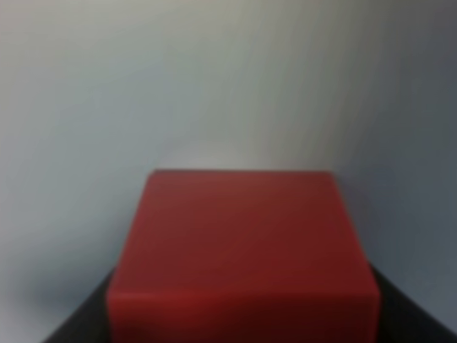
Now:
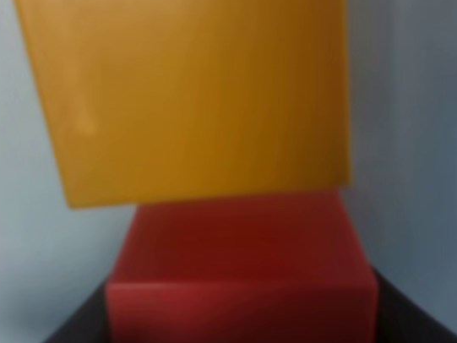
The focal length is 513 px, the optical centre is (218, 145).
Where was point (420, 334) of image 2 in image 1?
on the gripper
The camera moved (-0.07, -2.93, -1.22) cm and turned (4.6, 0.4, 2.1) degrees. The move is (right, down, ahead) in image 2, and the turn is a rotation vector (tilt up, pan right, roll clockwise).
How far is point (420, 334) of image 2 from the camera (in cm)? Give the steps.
Match in image 1: it moves with the camera, so can't triangulate
Estimated depth ≈ 10.2 cm
